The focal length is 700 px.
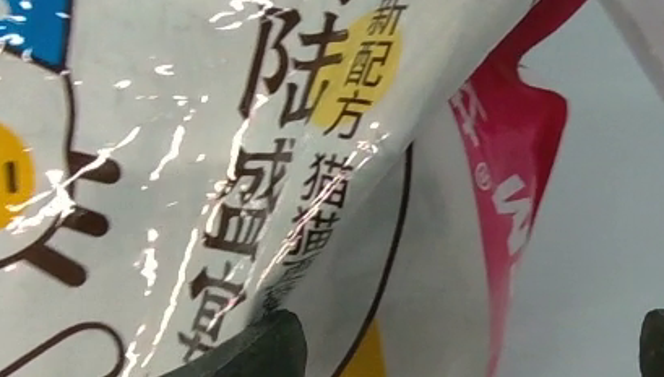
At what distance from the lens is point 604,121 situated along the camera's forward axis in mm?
415

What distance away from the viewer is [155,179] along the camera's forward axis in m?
0.146

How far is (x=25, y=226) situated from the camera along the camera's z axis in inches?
5.90

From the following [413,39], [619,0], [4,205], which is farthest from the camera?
[619,0]

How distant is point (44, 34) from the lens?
15.0 centimetres

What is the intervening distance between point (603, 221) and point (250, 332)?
286mm

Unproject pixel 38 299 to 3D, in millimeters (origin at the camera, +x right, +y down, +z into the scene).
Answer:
(-57, 22, 149)

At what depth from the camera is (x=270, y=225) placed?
0.138m

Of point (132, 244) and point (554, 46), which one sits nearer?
point (132, 244)

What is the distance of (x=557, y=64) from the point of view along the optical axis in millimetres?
446

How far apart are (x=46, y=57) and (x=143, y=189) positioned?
3.1 cm

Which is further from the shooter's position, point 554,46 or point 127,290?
point 554,46

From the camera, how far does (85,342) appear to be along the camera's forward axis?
147mm

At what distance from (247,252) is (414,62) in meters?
0.048

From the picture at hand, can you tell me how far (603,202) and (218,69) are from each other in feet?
0.954

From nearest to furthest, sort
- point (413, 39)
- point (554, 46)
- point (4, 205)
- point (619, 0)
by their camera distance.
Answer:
point (413, 39), point (4, 205), point (554, 46), point (619, 0)

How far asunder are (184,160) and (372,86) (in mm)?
40

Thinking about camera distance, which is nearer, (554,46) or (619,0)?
(554,46)

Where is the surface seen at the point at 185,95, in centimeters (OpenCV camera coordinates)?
(-2.7, -1.8, 14.5)

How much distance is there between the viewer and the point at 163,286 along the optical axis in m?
0.145

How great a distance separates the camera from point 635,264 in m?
0.349

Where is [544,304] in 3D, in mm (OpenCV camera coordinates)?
(105, 57, 333)

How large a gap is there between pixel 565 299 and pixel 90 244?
25.2 centimetres
